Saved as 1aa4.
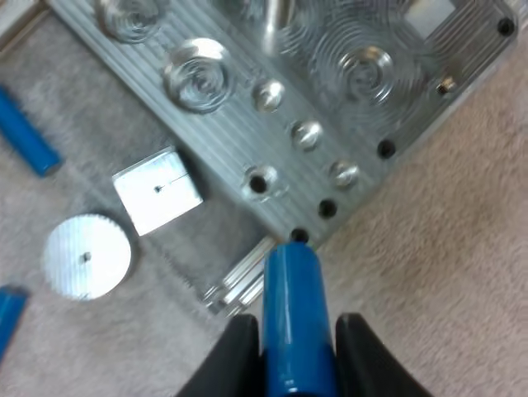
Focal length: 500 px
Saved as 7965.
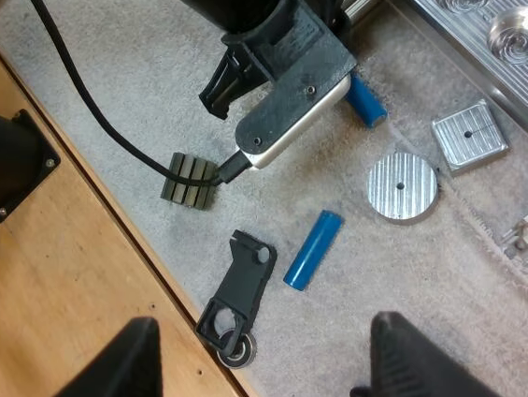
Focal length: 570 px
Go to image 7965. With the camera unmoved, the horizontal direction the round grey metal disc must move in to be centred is left.
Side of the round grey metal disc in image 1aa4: left.
